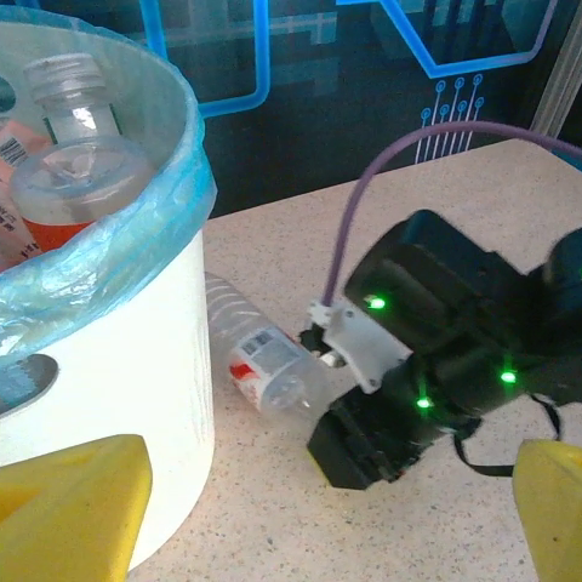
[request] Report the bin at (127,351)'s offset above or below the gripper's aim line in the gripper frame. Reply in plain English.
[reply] Go 4.7 cm down.
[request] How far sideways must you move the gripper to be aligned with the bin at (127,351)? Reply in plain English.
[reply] 9.0 cm to the left, roughly.
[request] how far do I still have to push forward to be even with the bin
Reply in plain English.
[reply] I'd say 10.5 cm.
